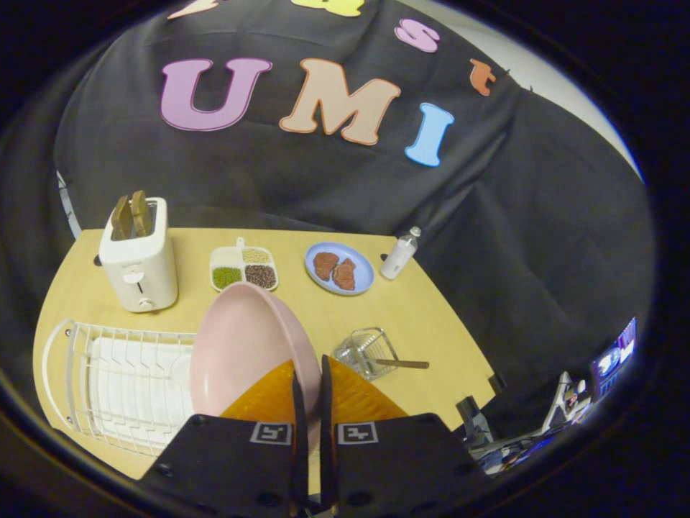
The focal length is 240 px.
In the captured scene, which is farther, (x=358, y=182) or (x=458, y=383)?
(x=358, y=182)

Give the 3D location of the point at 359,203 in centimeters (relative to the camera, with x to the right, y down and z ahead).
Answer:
(6.6, -26.6, 97.0)

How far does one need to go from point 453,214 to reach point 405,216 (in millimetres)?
340

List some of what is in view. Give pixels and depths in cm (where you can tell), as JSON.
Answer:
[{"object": "small white bottle", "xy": [399, 253], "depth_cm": 71.7}, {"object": "white toaster", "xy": [139, 263], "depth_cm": 29.0}, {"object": "wooden-handled spoon", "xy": [401, 363], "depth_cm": 36.7}, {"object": "white wire dish rack", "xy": [118, 380]}, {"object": "pale pink plate", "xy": [244, 345]}, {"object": "small clear basket", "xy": [364, 351]}]

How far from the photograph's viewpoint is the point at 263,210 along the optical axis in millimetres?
848

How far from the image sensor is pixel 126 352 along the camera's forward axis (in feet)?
0.920

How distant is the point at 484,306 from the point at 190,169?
56.01 inches

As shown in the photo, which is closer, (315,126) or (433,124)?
(315,126)

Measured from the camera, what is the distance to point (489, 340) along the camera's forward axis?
0.970 metres

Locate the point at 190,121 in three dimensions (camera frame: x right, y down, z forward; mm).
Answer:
(-431, -476, 462)

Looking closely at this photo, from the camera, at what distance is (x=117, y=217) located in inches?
10.92

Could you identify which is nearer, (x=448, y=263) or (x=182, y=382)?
(x=182, y=382)

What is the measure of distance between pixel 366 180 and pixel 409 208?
29.1cm

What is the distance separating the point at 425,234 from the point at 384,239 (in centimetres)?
40.3

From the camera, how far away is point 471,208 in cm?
111.5

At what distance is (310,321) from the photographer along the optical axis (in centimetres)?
53.1

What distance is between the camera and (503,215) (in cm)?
95.8

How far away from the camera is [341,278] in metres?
0.671
